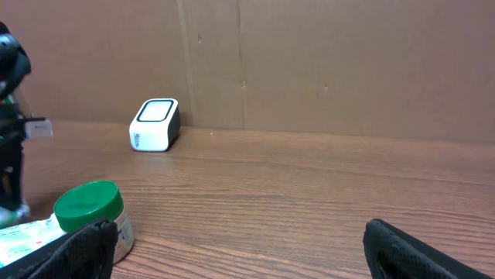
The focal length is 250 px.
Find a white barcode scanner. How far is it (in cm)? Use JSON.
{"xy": [155, 125], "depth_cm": 54.9}
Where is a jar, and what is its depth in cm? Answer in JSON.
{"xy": [91, 201], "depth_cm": 27.8}
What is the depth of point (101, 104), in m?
0.761
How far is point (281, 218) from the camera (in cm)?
36.1
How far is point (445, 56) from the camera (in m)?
0.486
